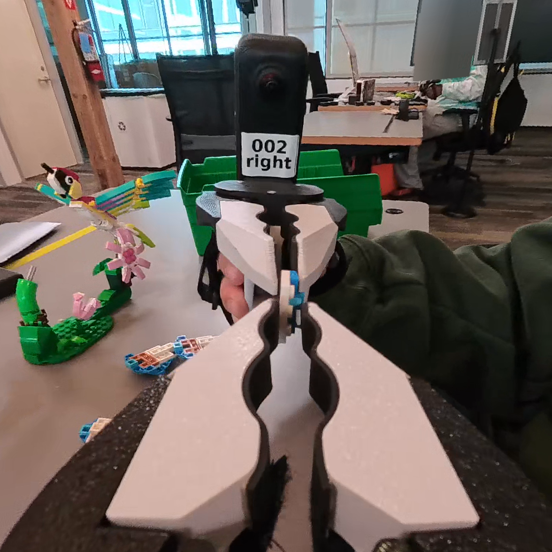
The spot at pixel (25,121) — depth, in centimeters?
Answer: 453.1cm, roughly.
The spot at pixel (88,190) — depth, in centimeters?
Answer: 394.9cm, roughly.
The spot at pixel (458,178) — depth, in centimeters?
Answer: 341.7cm, roughly.
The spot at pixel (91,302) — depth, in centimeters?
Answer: 39.7cm, roughly.
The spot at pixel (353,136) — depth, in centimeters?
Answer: 186.5cm, roughly.
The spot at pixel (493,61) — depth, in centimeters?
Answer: 257.4cm, roughly.
